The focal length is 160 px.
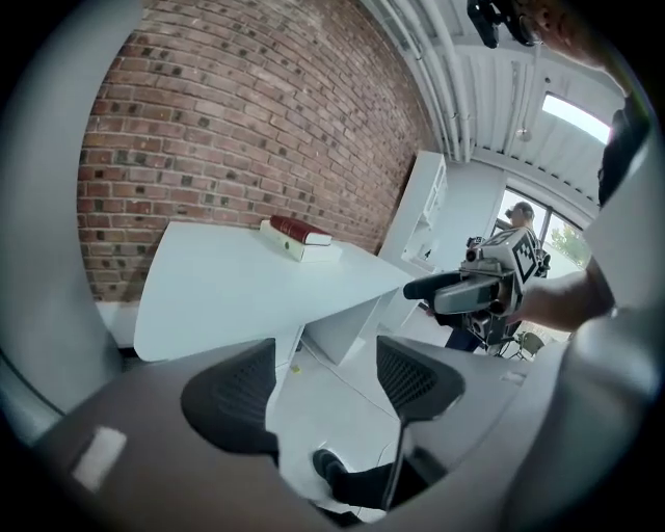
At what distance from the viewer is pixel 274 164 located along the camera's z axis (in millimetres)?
646

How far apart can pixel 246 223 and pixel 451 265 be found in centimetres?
289.1

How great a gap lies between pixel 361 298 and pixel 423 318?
2353 mm

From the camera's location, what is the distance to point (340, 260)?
2.468 ft

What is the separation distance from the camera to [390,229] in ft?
5.381

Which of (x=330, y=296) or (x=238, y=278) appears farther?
(x=330, y=296)

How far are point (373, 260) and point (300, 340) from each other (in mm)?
800

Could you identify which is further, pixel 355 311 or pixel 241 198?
pixel 355 311

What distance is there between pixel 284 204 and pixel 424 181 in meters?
1.451

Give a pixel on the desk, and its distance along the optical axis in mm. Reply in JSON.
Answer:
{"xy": [239, 292], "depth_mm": 287}

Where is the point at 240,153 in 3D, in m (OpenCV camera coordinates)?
(-0.371, -0.460, 0.522)

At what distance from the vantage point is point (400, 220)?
1.556 meters

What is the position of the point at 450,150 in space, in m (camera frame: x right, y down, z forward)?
(1.968, -1.841, 1.828)

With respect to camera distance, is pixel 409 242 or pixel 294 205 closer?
pixel 294 205

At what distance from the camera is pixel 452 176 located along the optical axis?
6.932 ft

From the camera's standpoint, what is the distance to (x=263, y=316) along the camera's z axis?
25.7cm

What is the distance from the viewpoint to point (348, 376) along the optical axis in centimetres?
93.3

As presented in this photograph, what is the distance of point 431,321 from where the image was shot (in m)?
2.171
